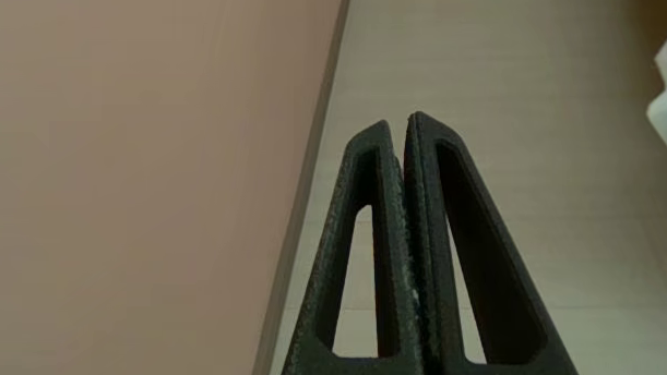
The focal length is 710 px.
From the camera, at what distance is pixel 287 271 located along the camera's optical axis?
1103 mm

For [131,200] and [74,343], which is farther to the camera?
[131,200]

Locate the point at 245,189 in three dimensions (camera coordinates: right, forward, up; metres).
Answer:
(-0.115, 0.929, -0.002)

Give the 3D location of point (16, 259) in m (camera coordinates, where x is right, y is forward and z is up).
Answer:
(-0.188, 0.423, -0.043)

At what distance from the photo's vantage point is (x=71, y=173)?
0.489 metres

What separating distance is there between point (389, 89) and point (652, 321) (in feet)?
2.609

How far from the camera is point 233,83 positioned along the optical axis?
882 mm

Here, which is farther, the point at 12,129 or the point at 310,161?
the point at 310,161

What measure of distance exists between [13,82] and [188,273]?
32.7 cm

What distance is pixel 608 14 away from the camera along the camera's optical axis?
5.810ft

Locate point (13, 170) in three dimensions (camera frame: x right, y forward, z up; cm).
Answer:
(-18.9, 42.2, 1.0)

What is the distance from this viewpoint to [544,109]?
56.52 inches

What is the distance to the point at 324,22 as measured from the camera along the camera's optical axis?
5.237 ft

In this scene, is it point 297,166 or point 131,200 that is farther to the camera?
point 297,166

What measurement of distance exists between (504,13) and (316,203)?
0.900m

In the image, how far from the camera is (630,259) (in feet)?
3.480

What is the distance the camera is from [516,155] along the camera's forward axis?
1317 millimetres

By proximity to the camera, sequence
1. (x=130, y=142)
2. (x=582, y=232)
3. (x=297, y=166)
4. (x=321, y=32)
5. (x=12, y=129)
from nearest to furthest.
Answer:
(x=12, y=129) → (x=130, y=142) → (x=582, y=232) → (x=297, y=166) → (x=321, y=32)

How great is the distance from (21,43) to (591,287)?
0.853 m

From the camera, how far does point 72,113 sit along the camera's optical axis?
490 mm

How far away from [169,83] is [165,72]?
0.015m

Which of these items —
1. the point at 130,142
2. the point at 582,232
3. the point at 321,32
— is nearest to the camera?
the point at 130,142

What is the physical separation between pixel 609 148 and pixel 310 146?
55.4 centimetres
